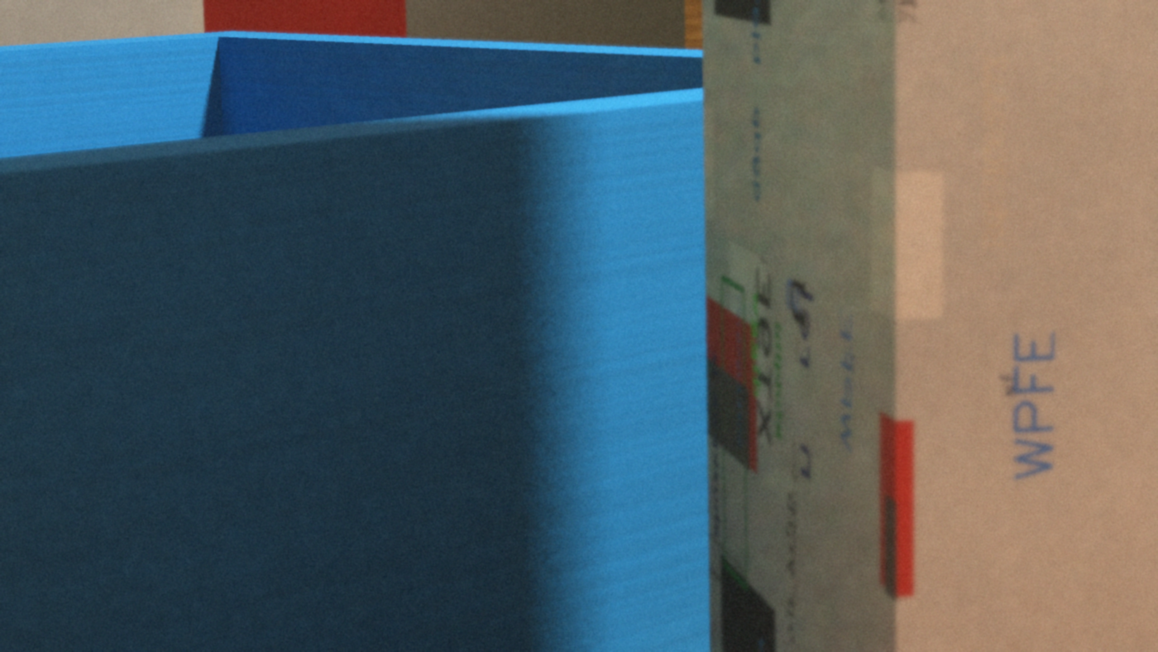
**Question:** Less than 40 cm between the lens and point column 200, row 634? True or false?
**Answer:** True

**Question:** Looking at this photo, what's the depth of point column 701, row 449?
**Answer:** Depth: 34.5 cm.

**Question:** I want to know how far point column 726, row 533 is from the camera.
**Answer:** The camera is 29.0 cm from point column 726, row 533.

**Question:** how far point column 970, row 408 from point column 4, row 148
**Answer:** ~29.4 cm

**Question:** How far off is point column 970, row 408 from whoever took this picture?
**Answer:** I'd say 22.5 cm.

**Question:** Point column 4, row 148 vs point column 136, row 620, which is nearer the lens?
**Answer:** Should be point column 136, row 620.

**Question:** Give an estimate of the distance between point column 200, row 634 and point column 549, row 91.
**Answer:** Roughly 17.9 cm in a straight line.

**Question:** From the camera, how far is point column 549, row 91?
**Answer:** About 44.8 cm.

